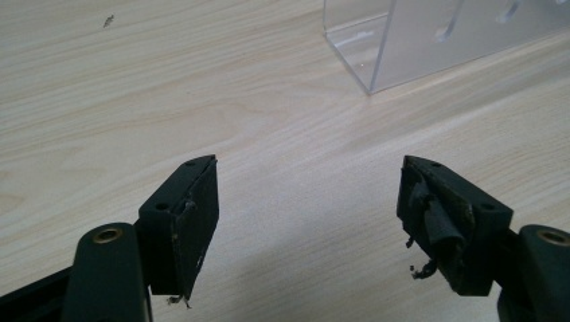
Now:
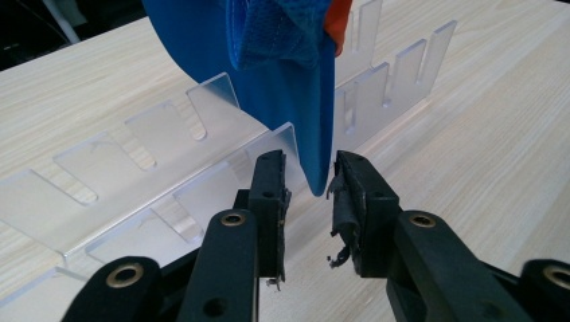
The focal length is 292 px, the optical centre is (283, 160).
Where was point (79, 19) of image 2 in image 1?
out of view
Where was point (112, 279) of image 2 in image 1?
on the gripper
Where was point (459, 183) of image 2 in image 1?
out of view
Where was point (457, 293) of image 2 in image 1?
on the gripper
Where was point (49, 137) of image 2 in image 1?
out of view
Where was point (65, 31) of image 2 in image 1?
out of view
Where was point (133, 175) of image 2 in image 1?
out of view
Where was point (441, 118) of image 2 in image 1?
out of view
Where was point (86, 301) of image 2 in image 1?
on the gripper
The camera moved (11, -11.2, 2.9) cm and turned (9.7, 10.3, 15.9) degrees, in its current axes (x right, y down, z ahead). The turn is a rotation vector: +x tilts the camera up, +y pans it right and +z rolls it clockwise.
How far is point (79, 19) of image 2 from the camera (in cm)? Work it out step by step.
Match in image 1: out of view, so can't triangulate
Estimated depth: about 124.0 cm
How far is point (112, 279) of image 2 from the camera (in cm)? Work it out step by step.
Match in image 1: it moves with the camera, so can't triangulate
Estimated depth: about 5.7 cm
